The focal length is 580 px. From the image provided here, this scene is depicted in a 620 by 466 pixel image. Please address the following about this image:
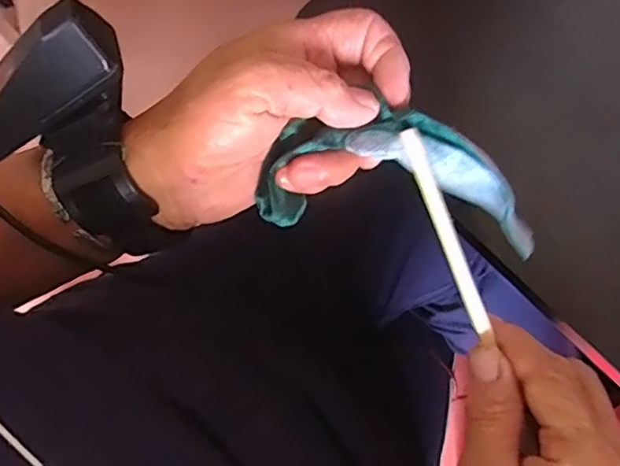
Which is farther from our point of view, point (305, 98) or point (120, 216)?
point (120, 216)

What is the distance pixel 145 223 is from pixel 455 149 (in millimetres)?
139

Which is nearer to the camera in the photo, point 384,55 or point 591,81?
point 384,55

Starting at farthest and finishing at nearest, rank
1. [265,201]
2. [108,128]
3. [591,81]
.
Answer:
1. [591,81]
2. [265,201]
3. [108,128]

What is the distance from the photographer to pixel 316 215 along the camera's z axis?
1.342 feet

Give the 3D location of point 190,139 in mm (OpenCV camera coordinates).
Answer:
(-48, -37, 230)

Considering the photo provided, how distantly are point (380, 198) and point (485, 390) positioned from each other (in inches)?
7.26

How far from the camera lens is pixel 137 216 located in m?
0.26

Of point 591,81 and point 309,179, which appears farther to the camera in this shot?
point 591,81

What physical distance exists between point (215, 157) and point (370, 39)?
0.09 m

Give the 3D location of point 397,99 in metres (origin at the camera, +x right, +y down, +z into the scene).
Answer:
(0.037, -0.057, 0.248)

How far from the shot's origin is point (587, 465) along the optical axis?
0.696ft

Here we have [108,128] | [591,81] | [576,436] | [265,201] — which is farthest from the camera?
[591,81]

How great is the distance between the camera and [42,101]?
0.748 feet

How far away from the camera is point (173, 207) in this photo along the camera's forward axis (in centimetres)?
25.6

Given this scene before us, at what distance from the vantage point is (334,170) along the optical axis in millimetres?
265

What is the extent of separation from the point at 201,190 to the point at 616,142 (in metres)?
0.54

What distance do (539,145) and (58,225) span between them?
55.3 cm

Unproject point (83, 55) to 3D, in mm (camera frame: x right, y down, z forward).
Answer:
(-86, -67, 220)

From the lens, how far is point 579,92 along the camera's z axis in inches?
24.96

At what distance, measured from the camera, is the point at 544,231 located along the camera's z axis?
0.66 m

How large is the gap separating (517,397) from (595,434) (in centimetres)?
3.1

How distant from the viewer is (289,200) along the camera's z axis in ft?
0.93
